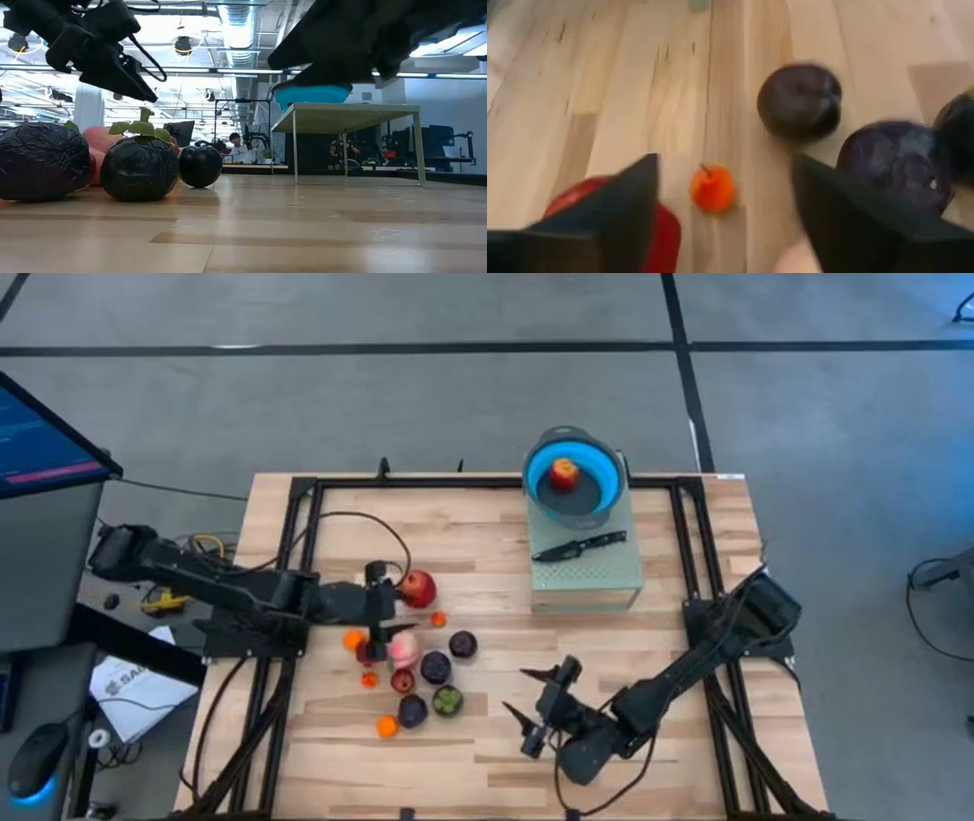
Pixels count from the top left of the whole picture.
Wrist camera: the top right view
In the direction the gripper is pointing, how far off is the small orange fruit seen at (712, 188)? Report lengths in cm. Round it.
about 8 centimetres
